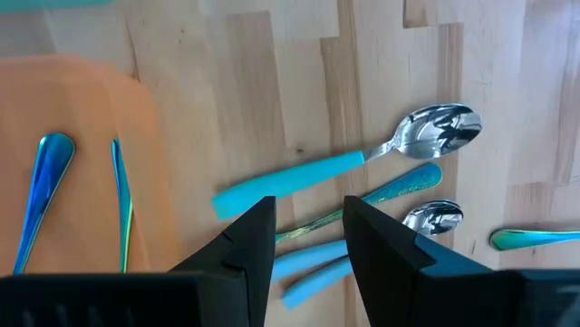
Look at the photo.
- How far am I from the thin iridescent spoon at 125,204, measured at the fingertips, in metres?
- 0.159 m.
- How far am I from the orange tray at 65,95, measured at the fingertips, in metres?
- 0.181 m.
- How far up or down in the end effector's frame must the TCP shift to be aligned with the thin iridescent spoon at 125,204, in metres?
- 0.045 m down.
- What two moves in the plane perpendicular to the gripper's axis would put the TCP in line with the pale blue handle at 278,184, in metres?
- 0.018 m left; 0.032 m down.
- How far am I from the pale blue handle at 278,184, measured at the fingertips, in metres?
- 0.101 m.
